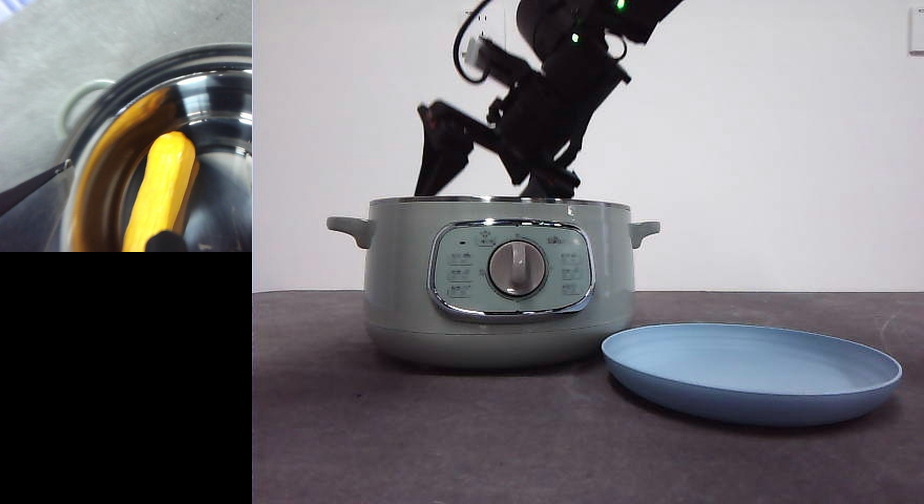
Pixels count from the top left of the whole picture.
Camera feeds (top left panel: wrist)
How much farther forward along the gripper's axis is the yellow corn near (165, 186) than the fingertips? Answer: 6.0 centimetres
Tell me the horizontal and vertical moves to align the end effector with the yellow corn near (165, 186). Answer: Right by 0.4 centimetres, down by 5.7 centimetres
